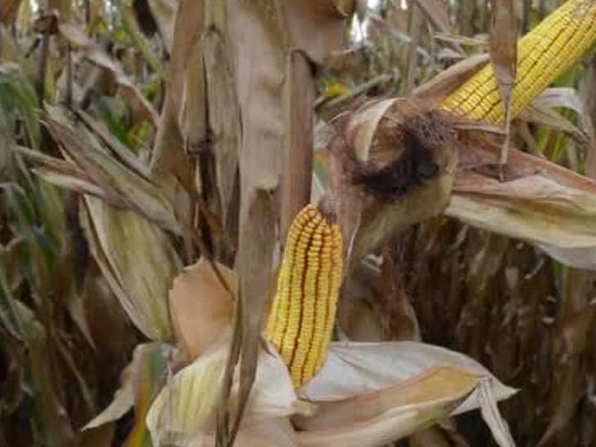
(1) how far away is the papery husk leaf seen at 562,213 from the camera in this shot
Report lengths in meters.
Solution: 1.555 meters
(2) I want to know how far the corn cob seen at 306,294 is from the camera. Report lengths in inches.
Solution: 52.7 inches
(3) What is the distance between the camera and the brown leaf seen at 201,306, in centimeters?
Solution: 136.2 centimeters
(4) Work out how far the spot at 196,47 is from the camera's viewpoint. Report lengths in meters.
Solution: 1.362 meters
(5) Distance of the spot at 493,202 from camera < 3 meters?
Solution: yes
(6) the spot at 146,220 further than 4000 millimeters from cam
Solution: no
